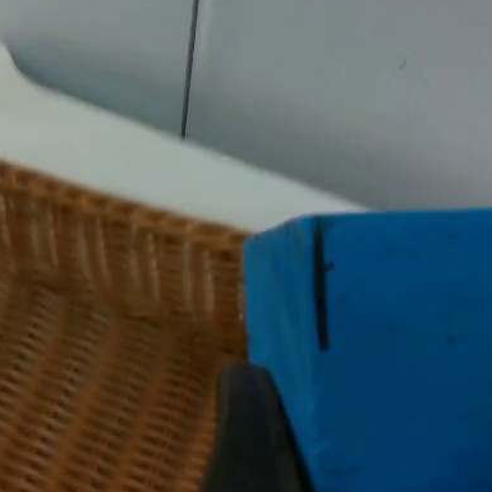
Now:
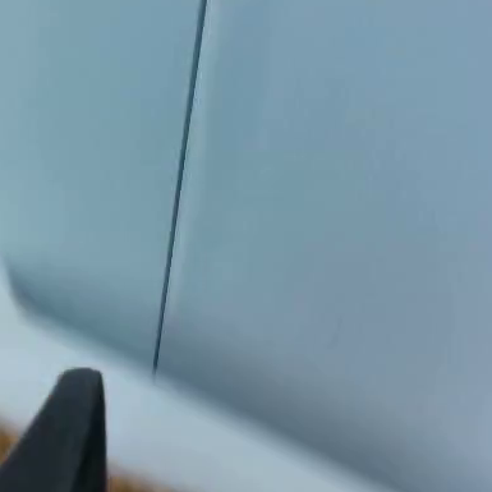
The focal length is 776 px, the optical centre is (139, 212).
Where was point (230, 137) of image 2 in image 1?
out of view
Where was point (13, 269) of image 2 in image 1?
[15, 33]
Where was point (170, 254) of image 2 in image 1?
out of view
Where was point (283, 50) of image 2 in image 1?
out of view
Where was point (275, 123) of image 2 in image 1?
out of view
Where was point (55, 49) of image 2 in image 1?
out of view
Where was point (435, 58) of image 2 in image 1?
out of view
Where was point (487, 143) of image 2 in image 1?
out of view
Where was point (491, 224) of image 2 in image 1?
out of view
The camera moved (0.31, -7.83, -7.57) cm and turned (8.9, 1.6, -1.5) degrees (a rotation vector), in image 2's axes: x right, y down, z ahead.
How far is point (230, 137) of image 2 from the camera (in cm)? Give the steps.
Same point in image 1: out of view, so can't triangulate
Depth ≈ 40.2 cm
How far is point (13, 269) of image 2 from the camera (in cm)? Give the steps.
Same point in image 1: (15, 33)
Lens distortion: small
Without the rotation = (15, 33) rotated by (-8.9, -1.6, 1.5) degrees = (-1, 153)
Parallax in y = 153 - 269 = -116 px
Pixels from centre = 153 - 212 = -59 px
Depth = (focal length · move down - pixels from centre · move ahead) / parallax = (776 · (-7.83) - (-59) · (-7.57)) / (-116) = (-6076.08 - 446.63) / (-116) = -6522.71 / (-116) = 56.2 cm
